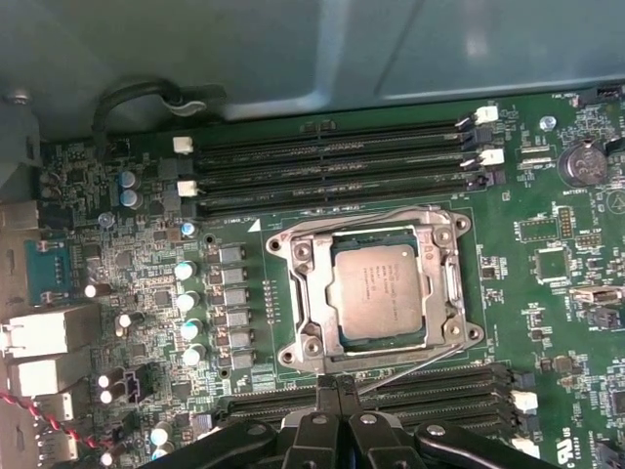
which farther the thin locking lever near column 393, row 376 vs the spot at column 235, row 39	the thin locking lever near column 393, row 376
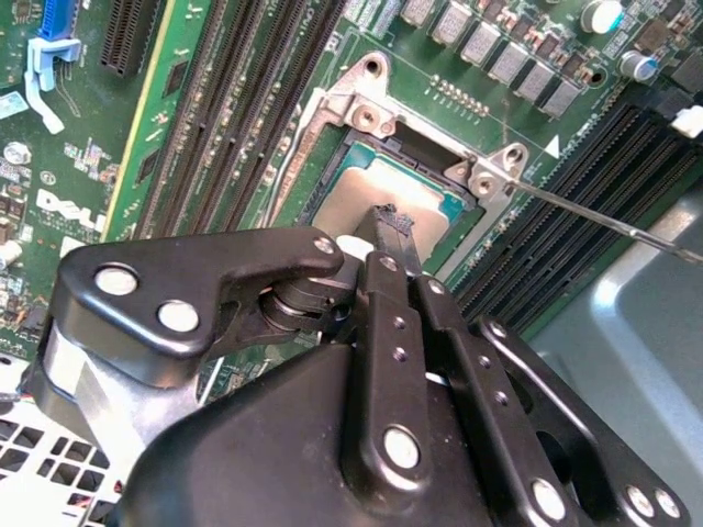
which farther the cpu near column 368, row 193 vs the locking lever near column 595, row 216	the cpu
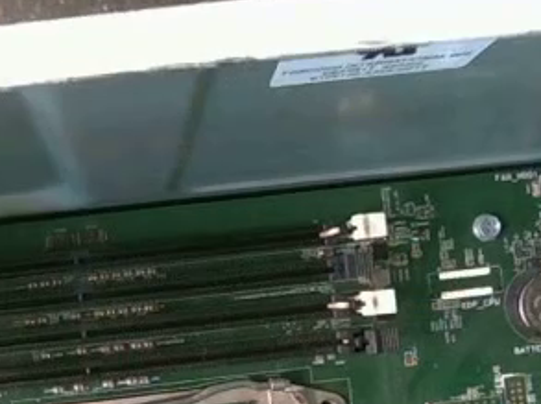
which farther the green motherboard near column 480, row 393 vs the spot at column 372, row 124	the green motherboard near column 480, row 393
